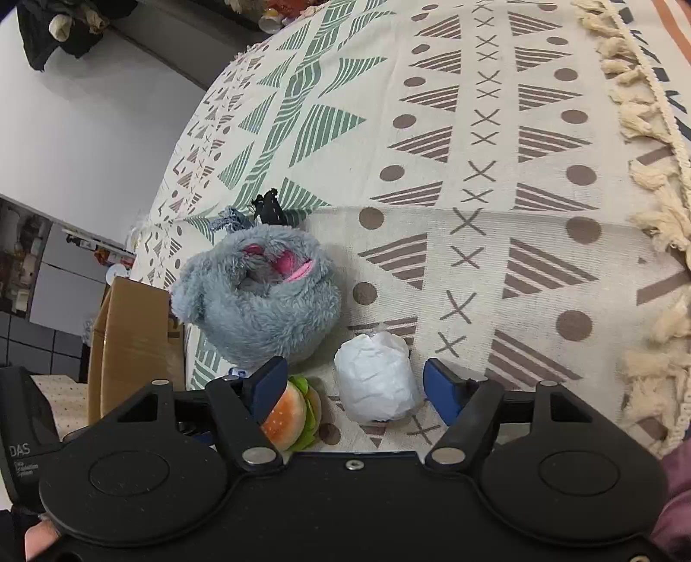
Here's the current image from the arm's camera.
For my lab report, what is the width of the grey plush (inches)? Approx. 3.1 inches
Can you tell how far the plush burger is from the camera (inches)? Approx. 6.7 inches
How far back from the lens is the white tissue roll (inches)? Approx. 5.8 inches
